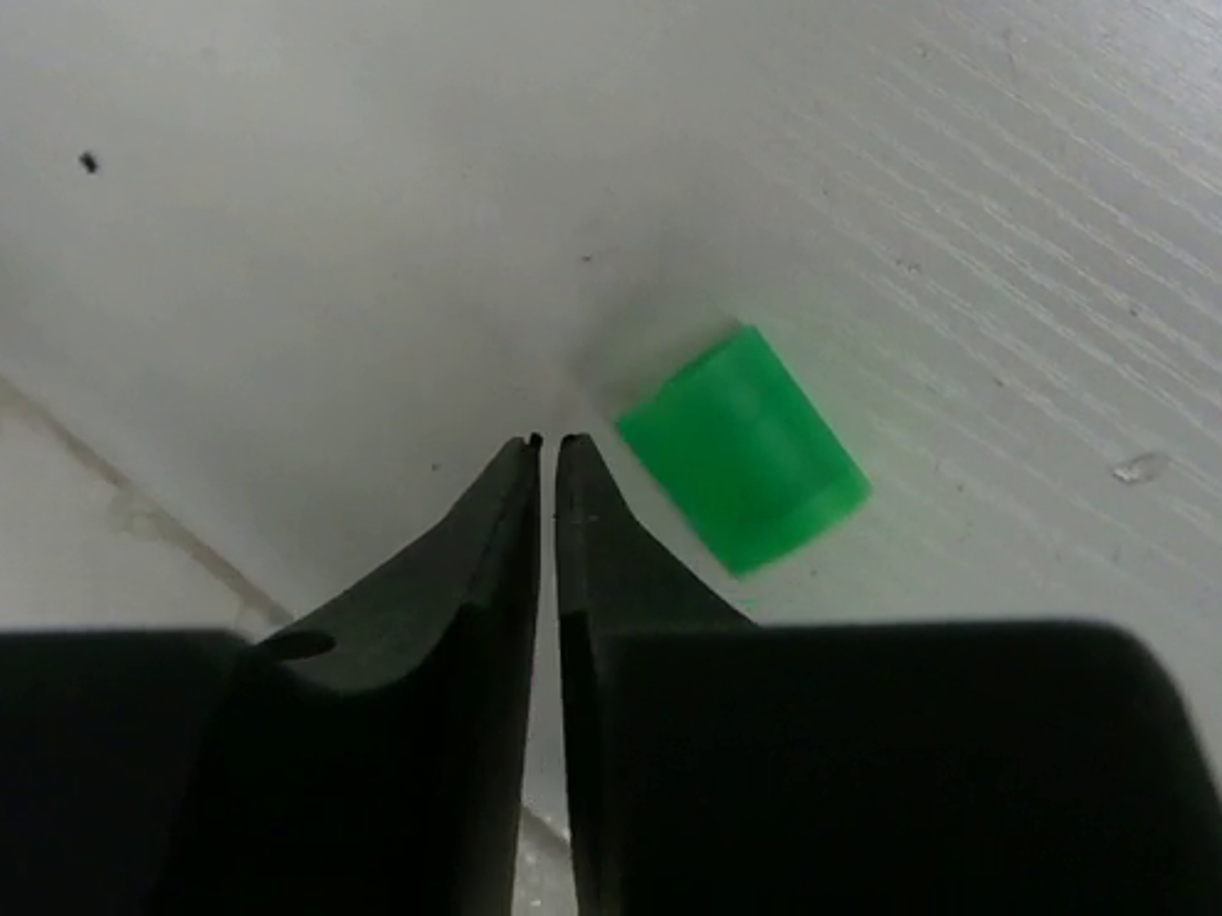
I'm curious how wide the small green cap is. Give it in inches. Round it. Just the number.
1
